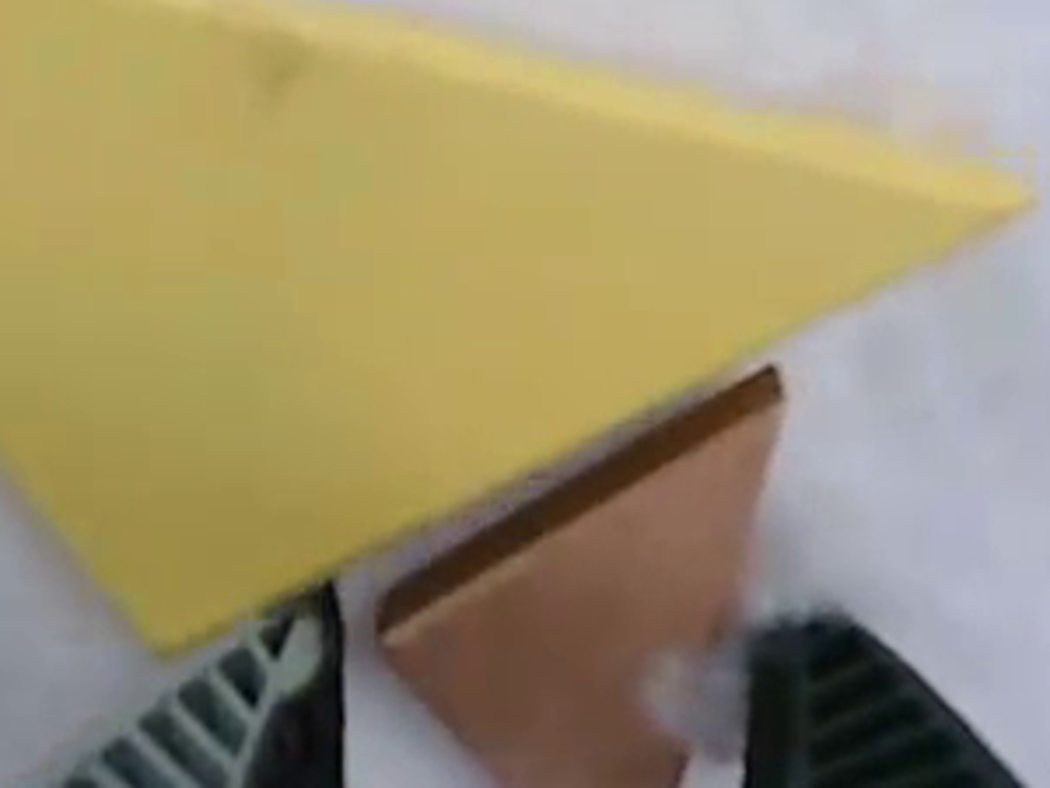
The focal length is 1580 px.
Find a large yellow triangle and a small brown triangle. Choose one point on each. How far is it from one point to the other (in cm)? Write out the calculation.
Large yellow triangle: at (222, 281), depth ~ 11.0 cm
Small brown triangle: at (586, 635), depth ~ 12.2 cm
Difference across the image ~ 3.8 cm
Depth difference = 12.2 - 11.0 = 1.2 cm
Distance = sqrt(difference across the image**2 + depth difference**2) = sqrt(3.8**2 + 1.2**2) = 4.0 cm
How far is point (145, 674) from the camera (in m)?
0.13
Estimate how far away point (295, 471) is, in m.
0.12
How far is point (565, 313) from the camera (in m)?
0.11
